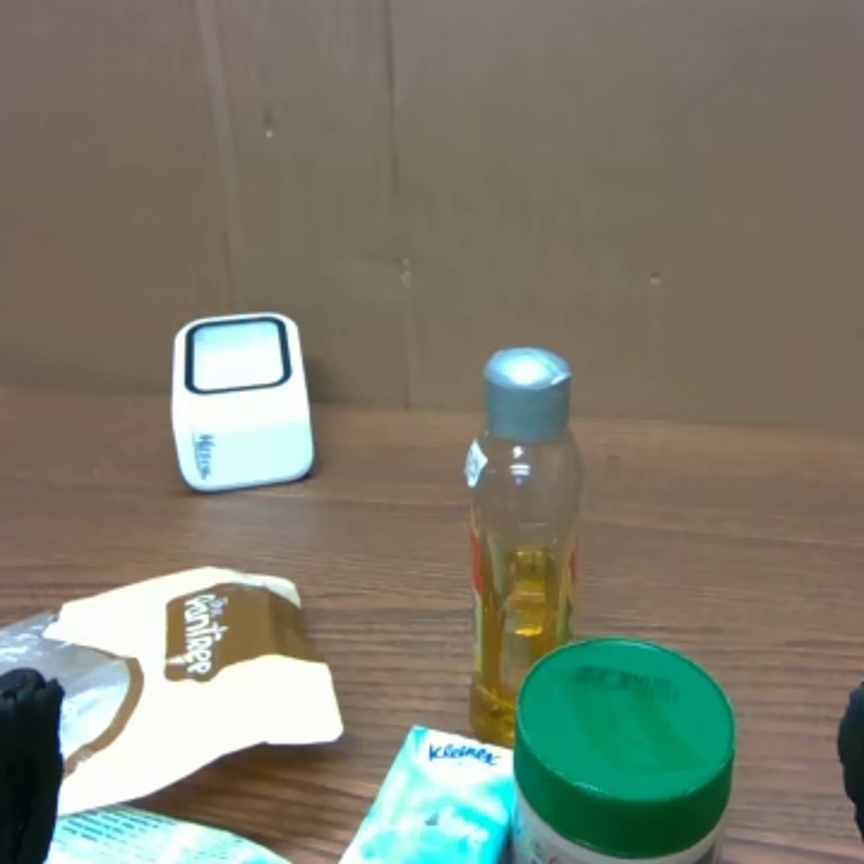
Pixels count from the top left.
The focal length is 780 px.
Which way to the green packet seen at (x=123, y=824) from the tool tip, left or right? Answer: left
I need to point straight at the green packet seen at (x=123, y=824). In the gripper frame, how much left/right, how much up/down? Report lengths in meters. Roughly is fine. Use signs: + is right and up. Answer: [-0.12, -0.16]
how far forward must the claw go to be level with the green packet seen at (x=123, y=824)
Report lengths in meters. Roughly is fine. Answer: 0.11
